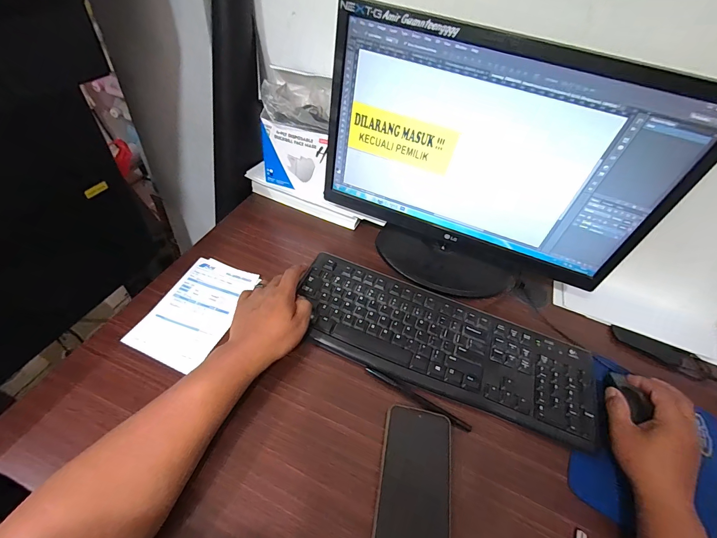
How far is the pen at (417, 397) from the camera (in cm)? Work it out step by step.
Opposite edges: (368, 366), (469, 432)
Physical size parallel to the image plane ≈ 15.6 cm
Apparent size = √((469 − 368)² + (432 − 366)²) = 121 px
Focal length ≈ 330 px
Distance = focal length × physical size ÷ apparent size = 330 × 15.6 ÷ 121 = 42.5 cm
